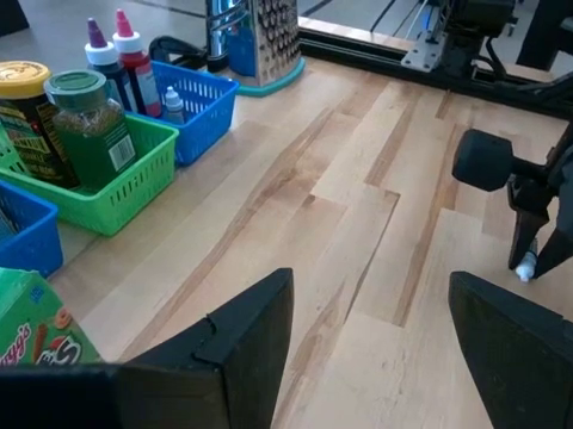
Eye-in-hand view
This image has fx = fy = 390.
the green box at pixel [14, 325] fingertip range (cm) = 15.3
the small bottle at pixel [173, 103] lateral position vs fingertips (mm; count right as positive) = -200
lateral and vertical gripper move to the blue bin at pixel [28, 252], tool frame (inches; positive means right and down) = -9.1, 2.3
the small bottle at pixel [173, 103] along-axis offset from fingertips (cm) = 36.3
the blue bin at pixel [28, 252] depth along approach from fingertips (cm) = 14.9
